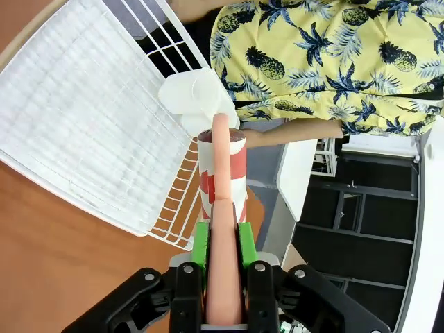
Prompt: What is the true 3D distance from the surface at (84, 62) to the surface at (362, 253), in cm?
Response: About 490.9cm apart.

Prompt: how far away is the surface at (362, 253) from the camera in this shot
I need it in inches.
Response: Somewhere near 156.7in.

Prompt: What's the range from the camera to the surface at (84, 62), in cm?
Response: Close to 35.4cm.

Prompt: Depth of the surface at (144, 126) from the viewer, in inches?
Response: 19.4in.

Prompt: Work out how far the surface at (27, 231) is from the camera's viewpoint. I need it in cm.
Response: Close to 29.7cm.

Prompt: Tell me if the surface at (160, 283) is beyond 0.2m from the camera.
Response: No

